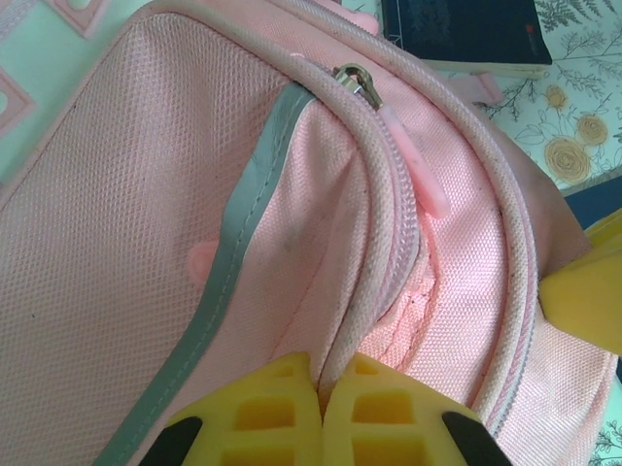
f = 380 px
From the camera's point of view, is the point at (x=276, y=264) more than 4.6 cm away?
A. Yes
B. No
A

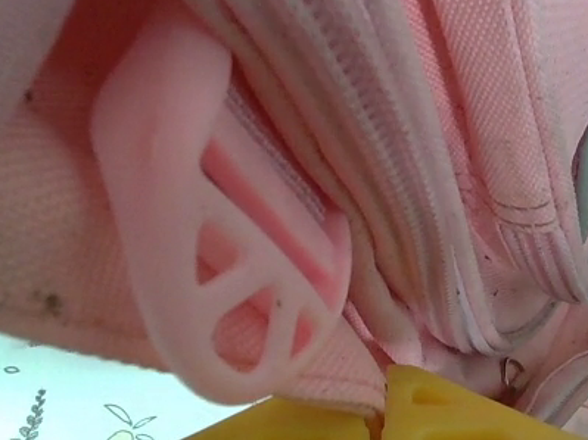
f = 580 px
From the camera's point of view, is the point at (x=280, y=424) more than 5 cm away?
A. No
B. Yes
B

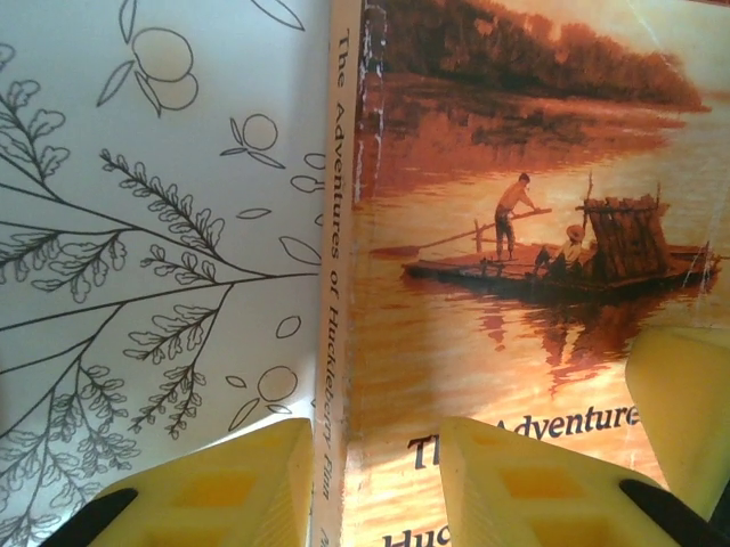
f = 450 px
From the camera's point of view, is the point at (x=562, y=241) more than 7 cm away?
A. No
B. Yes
B

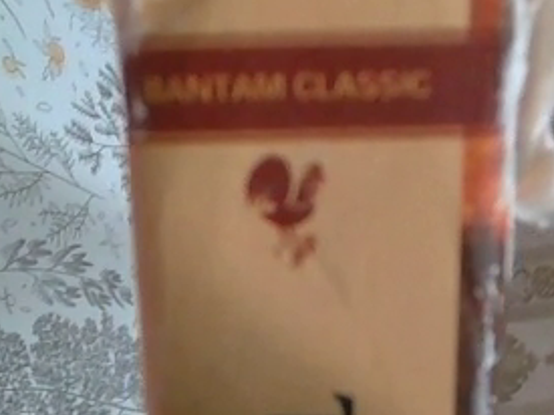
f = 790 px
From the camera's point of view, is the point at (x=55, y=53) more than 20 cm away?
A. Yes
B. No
A

